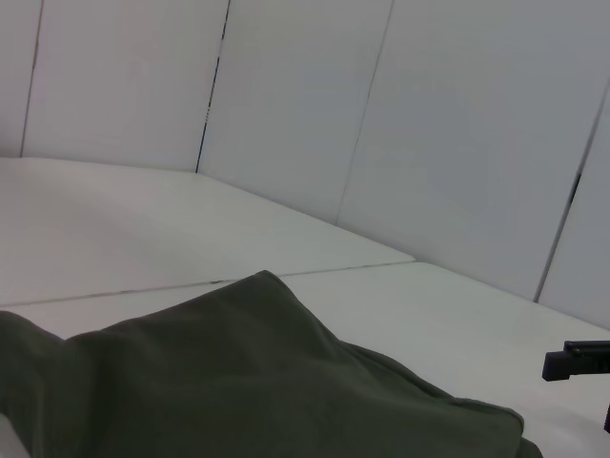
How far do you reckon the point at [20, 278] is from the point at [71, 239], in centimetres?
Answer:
The point at [71, 239] lies at a distance from the point at [20, 278] of about 13.2 cm.
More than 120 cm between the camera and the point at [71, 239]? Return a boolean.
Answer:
false
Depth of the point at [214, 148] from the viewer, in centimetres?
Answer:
The estimated depth of the point at [214, 148] from the camera is 124.5 cm.
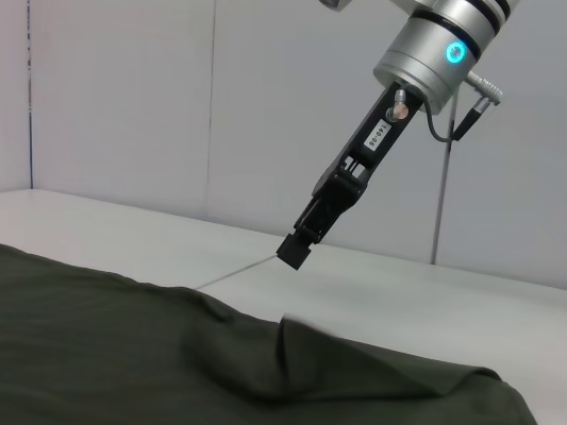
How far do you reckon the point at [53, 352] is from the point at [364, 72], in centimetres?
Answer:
The point at [364, 72] lies at a distance from the point at [53, 352] of about 57.3 cm.
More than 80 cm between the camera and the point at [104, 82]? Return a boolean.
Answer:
true
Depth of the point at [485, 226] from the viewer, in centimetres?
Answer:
The estimated depth of the point at [485, 226] from the camera is 87.3 cm.
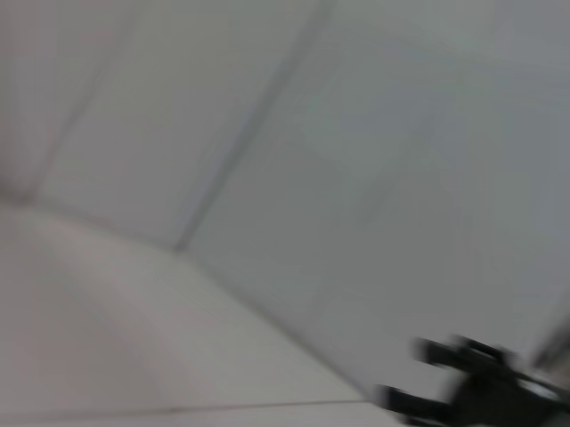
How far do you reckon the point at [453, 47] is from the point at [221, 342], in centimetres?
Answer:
The point at [221, 342] lies at a distance from the point at [453, 47] of about 67.1 cm.
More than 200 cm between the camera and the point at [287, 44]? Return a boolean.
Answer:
false
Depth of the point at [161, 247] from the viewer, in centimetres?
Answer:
The estimated depth of the point at [161, 247] from the camera is 119.2 cm.
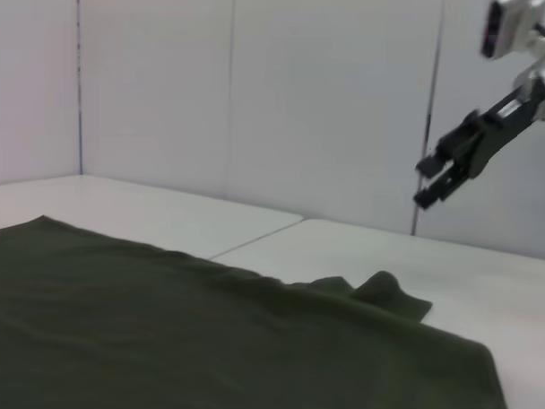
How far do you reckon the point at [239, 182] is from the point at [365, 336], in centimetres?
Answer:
The point at [365, 336] lies at a distance from the point at [239, 182] of about 58.5 cm.
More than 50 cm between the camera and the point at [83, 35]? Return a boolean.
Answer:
true
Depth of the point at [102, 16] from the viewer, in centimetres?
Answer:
The estimated depth of the point at [102, 16] from the camera is 111.9 cm.
